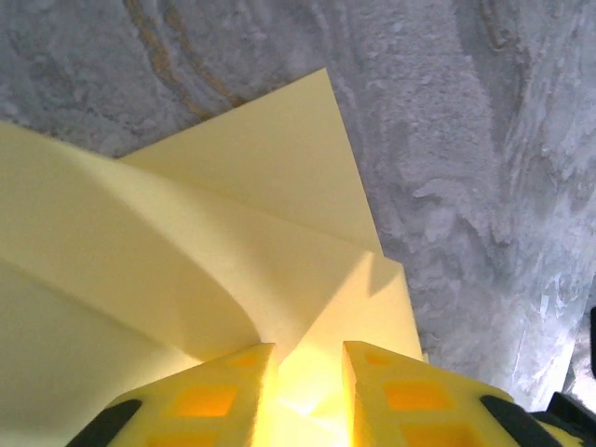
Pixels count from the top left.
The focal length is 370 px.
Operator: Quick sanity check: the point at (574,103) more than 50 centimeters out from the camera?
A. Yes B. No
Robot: B.
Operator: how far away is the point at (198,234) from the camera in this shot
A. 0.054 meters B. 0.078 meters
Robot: B.
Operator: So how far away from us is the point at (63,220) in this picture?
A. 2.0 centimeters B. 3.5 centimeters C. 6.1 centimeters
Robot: C.
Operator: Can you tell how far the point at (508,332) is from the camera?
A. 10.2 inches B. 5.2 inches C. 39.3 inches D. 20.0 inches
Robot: A.
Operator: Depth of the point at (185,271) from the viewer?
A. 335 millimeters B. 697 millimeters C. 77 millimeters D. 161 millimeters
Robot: C.
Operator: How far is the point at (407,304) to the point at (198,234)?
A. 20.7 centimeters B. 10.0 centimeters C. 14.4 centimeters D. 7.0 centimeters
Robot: B.
